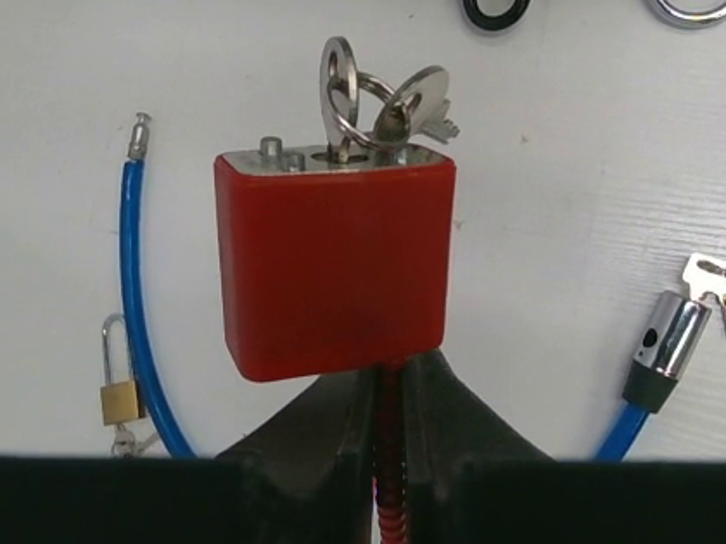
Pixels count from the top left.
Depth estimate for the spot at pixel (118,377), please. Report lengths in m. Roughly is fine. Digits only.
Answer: 0.47
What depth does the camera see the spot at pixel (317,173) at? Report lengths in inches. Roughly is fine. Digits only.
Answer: 3
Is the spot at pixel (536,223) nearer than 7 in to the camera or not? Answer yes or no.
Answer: no
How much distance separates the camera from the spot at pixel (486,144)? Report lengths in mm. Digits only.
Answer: 385
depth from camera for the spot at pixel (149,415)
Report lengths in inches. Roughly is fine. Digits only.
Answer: 18
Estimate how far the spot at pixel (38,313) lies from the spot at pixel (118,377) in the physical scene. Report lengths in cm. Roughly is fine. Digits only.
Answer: 9
